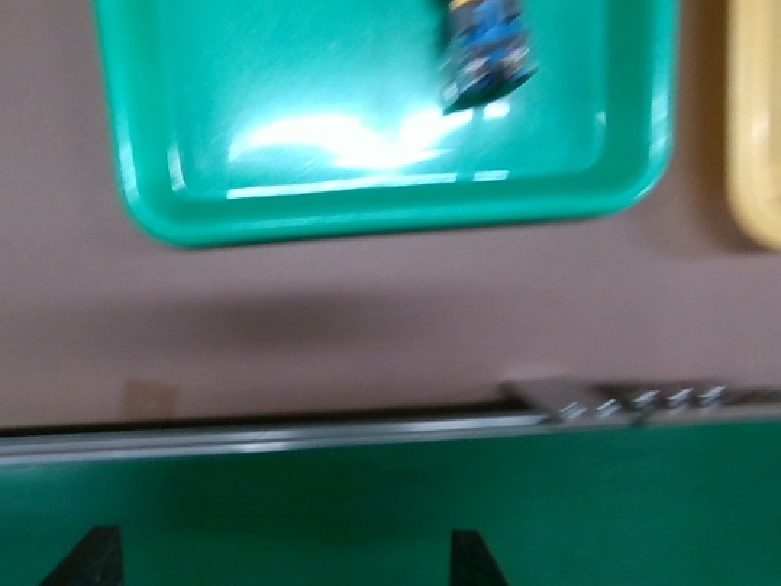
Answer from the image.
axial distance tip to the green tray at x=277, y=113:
0.129 m
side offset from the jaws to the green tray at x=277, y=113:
Left 0.013 m
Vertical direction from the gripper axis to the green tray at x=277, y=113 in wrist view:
Up
